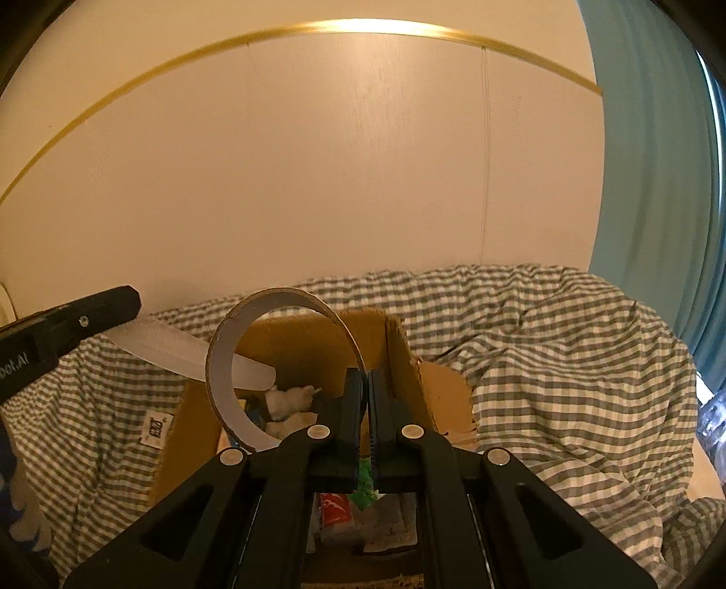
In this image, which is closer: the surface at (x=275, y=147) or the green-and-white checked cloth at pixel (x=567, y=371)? The green-and-white checked cloth at pixel (x=567, y=371).
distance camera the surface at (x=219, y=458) 6.4 cm.
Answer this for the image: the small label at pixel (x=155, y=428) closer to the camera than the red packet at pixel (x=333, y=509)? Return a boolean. False
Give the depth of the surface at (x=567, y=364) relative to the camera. 29.0 cm.
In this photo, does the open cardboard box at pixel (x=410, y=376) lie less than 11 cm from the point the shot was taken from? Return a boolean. False
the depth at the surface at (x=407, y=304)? 40.7 cm.
